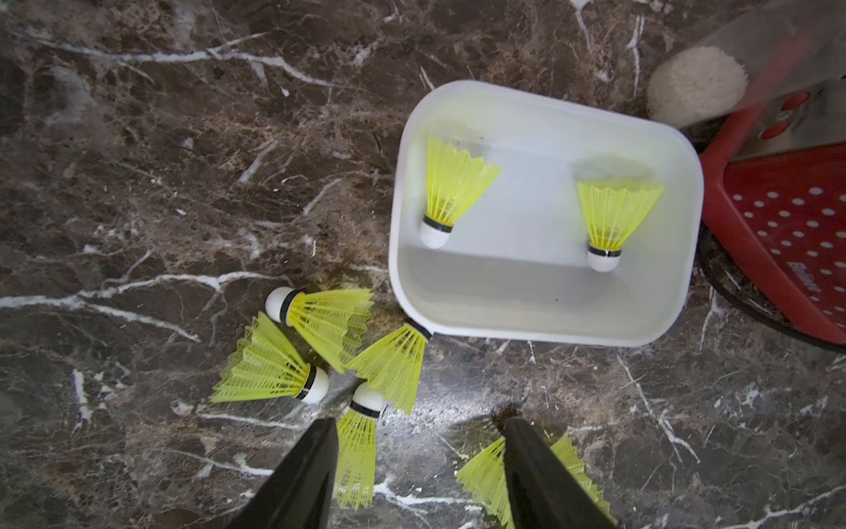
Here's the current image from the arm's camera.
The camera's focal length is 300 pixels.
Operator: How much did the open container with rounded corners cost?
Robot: Can't tell from the photo.
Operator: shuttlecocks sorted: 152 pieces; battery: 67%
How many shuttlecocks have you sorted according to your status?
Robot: I have sorted 152 pieces.
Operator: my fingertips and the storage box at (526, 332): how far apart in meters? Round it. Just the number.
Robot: 0.15
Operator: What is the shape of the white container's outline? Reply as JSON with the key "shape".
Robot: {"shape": "rounded rectangle"}
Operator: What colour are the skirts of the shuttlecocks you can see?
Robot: The shuttlecock skirts are yellow.
